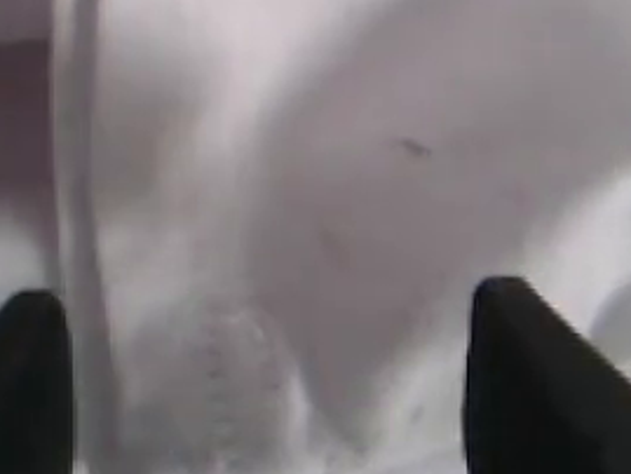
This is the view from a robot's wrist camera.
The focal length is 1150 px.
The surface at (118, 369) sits 14.8 cm from the camera.
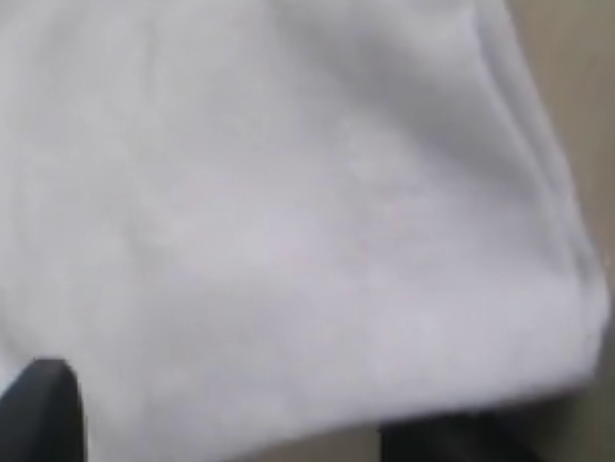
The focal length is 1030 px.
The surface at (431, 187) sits 10.9 cm from the camera.
